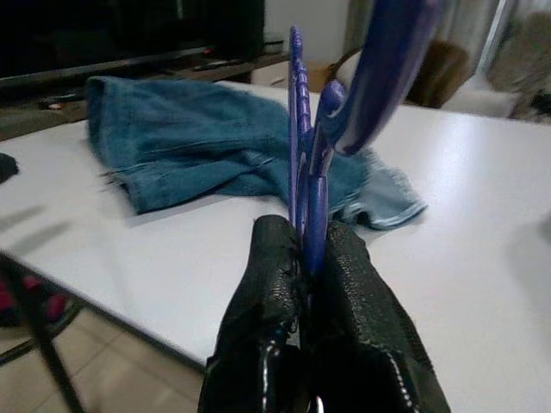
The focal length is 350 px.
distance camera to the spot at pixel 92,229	32.5 centimetres
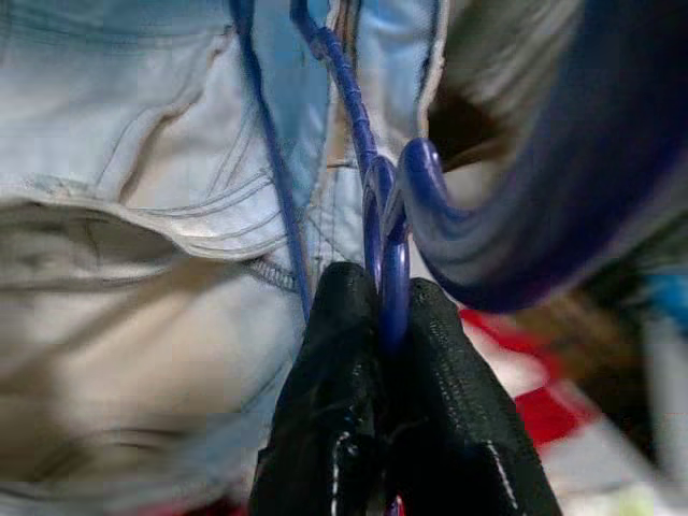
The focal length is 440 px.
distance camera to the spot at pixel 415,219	6.6 centimetres
